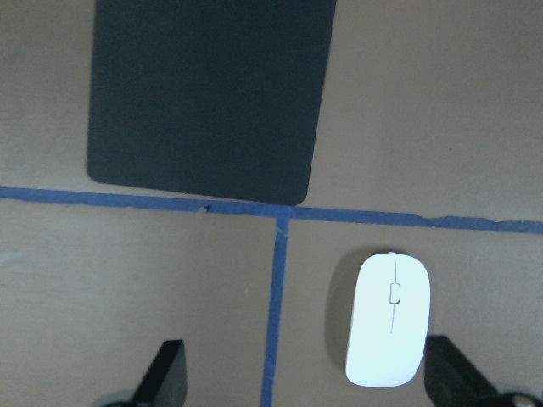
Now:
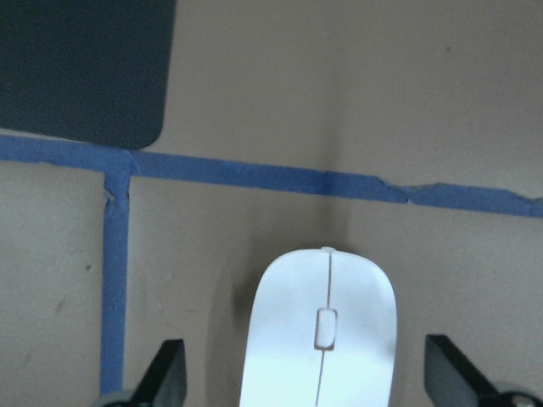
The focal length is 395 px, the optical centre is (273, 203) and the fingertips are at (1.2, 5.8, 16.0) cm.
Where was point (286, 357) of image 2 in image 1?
[375, 307]
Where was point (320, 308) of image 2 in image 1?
[391, 283]
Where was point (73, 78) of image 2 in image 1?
[263, 171]
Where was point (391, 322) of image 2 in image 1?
[427, 289]
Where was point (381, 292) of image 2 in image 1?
[421, 274]
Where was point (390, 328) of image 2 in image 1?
[427, 292]
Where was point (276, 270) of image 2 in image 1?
[367, 264]
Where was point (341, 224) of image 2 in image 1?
[398, 239]
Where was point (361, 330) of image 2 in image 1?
[412, 293]
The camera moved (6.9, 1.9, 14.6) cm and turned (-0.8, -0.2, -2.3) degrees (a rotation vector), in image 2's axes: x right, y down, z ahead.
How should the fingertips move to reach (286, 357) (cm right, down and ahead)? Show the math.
In image 1: (375, 307)
Lens distortion: small
Without the rotation = (375, 307) rotated by (0.8, 0.2, 2.3) degrees = (372, 305)
Parallax in x = 372 - 286 = 86 px
Pixels from centre = 372 - 273 = 99 px
Depth = (focal length * move right - pixels from centre * move ahead) / parallax = (395 * 6.9 - 99 * 14.6) / 86 = (2725.5 - 1445.4) / 86 = 1280.1 / 86 = 14.9 cm
Right of the camera = (x - centre x) * depth / focal length = (286 - 273) * 14.9 / 395 = 0.5 cm
Down from the camera = (y - centre y) * depth / focal length = (357 - 203) * 14.9 / 395 = 5.8 cm
From the fingertips = (right, down, depth) - fingertips = (0.5, 5.8, 14.9) - (1.2, 5.8, 16.0) = (-0.7, 0.0, -1.1) cm
Would closing now pinch that exact spot? yes
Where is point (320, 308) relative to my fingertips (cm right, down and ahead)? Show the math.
In image 1: (391, 283)
Lens distortion: small
Without the rotation = (391, 283) rotated by (0.8, 0.2, 2.3) degrees = (389, 282)
Parallax in x = 389 - 320 = 69 px
Pixels from centre = 389 - 273 = 116 px
Depth = (focal length * move right - pixels from centre * move ahead) / parallax = (395 * 6.9 - 116 * 14.6) / 69 = (2725.5 - 1693.6) / 69 = 1031.9 / 69 = 15.0 cm
Right of the camera = (x - centre x) * depth / focal length = (320 - 273) * 15.0 / 395 = 1.8 cm
Down from the camera = (y - centre y) * depth / focal length = (308 - 203) * 15.0 / 395 = 4.0 cm
From the fingertips = (right, down, depth) - fingertips = (1.8, 4.0, 15.0) - (1.2, 5.8, 16.0) = (0.6, -1.8, -1.0) cm
Would closing now pinch that exact spot? no
